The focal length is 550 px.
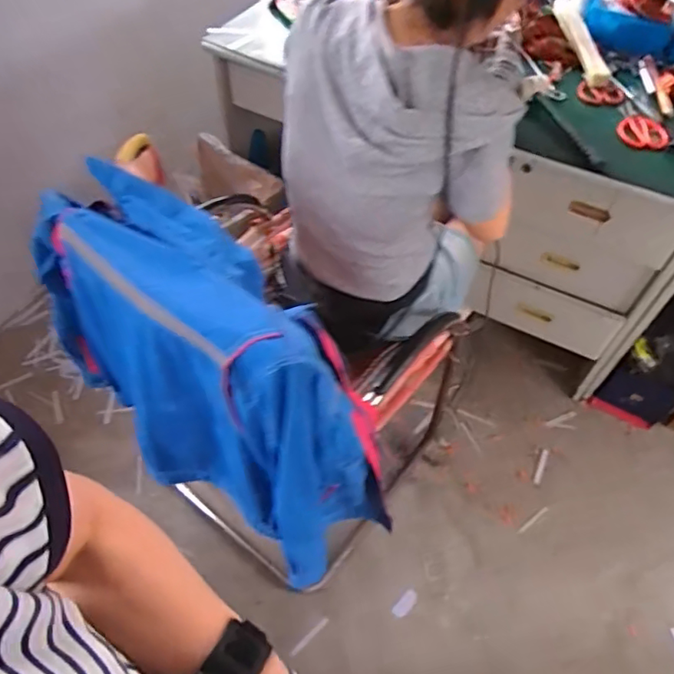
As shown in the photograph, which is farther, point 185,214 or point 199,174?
point 199,174

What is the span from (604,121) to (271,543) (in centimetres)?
129.8

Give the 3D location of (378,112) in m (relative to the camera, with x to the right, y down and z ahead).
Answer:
(0.055, -0.296, 0.722)

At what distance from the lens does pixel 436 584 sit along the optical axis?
54.35 inches

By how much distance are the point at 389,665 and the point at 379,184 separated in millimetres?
1118

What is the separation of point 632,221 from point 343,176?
75.5 centimetres

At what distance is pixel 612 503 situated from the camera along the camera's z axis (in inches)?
60.73

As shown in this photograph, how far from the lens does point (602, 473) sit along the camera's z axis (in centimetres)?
158.9

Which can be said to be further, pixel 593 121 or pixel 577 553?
pixel 577 553

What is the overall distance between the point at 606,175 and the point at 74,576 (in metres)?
1.183

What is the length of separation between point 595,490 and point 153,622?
4.888ft

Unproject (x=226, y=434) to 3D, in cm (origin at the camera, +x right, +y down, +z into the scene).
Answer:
(-17.0, 15.0, 83.9)

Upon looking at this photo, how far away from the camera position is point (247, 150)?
1.815 metres

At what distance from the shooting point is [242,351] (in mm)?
613

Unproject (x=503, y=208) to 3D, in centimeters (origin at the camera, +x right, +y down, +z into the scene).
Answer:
(27.5, -21.2, 90.2)

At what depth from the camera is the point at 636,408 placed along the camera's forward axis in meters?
1.636

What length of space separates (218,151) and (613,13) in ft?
3.726

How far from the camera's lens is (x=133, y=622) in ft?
1.217

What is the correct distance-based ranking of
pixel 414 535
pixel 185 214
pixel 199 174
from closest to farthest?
pixel 185 214 < pixel 414 535 < pixel 199 174

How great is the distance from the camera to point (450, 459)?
159.7 cm

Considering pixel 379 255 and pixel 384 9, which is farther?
pixel 379 255

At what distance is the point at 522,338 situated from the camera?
5.937ft

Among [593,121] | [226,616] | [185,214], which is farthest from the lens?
[593,121]
